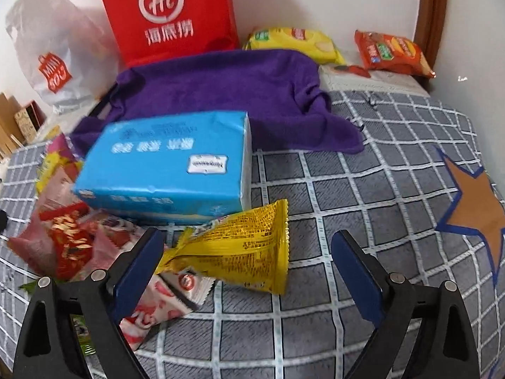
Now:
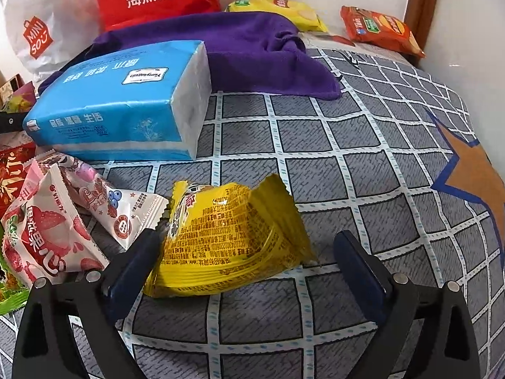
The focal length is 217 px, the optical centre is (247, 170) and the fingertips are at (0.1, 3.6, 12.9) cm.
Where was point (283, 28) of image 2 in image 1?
[309, 79]
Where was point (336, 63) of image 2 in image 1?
[357, 107]
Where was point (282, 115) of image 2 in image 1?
[316, 176]
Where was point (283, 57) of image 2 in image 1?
[315, 121]
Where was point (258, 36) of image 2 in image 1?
[282, 79]
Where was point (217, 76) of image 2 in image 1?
[256, 136]
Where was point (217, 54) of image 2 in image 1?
[257, 120]
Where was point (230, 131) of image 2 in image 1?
[275, 195]
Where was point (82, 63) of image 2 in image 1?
[123, 125]
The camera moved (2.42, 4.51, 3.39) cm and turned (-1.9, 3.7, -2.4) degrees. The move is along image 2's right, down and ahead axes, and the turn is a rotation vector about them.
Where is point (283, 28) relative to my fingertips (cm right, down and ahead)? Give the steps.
Match in image 1: (309, 79)
Lens distortion: too large to triangulate
Depth ~ 24.8 cm
Right of the camera ~ 4.9 cm
Down from the camera ~ -19.4 cm
Offset = (right, down, depth) - fingertips = (4.9, -19.4, 24.8) - (0.1, 3.6, 12.9) = (4.8, -23.0, 11.9) cm
Between the fingers? no
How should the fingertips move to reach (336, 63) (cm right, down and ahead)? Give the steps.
Match in image 1: (357, 107)
Lens distortion: too large to triangulate
Depth ~ 22.7 cm
Right of the camera ~ 11.1 cm
Down from the camera ~ -13.2 cm
Offset = (right, down, depth) - fingertips = (11.1, -13.2, 22.7) - (0.1, 3.6, 12.9) = (11.0, -16.8, 9.8) cm
Between the fingers? no
